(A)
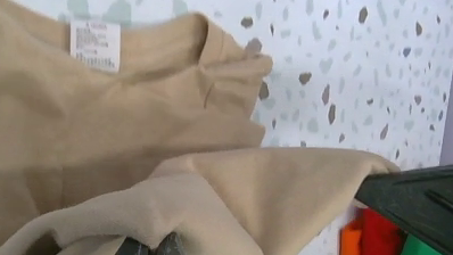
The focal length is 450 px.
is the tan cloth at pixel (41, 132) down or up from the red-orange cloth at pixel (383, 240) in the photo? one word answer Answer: Up
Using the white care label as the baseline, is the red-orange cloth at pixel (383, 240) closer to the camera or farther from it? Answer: Farther
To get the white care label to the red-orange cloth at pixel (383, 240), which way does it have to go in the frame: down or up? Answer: Down
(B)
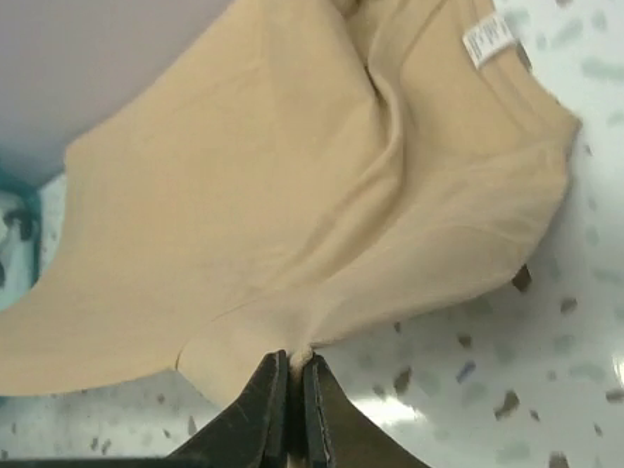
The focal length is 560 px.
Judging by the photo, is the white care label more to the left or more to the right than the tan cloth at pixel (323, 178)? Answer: Right
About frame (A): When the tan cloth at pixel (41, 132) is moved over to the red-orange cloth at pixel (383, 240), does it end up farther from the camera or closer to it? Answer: Farther
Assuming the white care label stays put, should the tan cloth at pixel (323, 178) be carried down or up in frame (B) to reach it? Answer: Up
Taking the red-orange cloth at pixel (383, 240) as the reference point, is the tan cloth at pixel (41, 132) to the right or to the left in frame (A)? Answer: Left
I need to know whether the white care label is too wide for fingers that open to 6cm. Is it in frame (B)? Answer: No
